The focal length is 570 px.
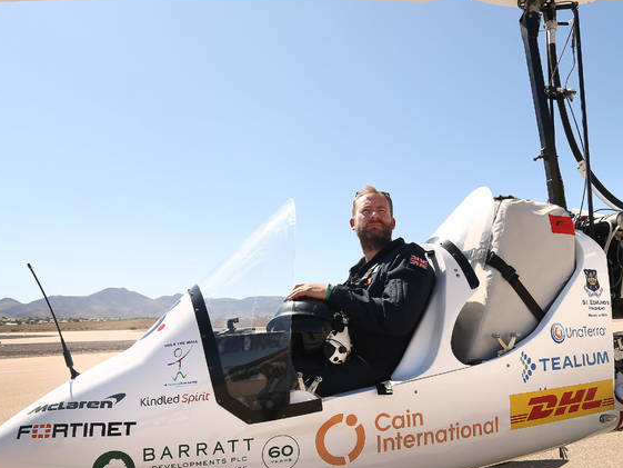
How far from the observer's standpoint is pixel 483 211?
4.01 metres

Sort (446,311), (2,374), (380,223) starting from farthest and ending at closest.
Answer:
1. (2,374)
2. (380,223)
3. (446,311)

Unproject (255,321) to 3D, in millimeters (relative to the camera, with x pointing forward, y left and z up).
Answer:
(3138, 283, -478)

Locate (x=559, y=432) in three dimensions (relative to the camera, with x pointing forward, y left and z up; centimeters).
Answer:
(361, -167, -134)

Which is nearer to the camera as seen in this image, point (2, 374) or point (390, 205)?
point (390, 205)

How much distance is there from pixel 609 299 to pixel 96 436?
3.39 m

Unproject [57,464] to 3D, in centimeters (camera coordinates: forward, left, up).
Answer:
(282, 117, -108)

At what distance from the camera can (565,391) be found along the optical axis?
142 inches

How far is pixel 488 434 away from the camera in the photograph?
3322mm

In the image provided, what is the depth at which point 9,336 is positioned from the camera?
57.1 m

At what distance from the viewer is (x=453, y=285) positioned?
3480mm

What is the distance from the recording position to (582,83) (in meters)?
4.63

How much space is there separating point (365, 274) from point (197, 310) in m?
1.27

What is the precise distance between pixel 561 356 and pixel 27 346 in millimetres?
37560

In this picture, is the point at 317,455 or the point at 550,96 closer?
the point at 317,455

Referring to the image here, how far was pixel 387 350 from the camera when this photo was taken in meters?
3.29

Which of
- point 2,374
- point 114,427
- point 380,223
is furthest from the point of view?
point 2,374

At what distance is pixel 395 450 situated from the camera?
309cm

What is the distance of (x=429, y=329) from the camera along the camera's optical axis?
338 cm

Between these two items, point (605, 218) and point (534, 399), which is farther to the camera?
point (605, 218)

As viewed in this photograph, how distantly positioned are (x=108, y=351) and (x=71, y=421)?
2659cm

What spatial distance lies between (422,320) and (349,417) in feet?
2.50

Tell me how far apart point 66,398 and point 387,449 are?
1.65 meters
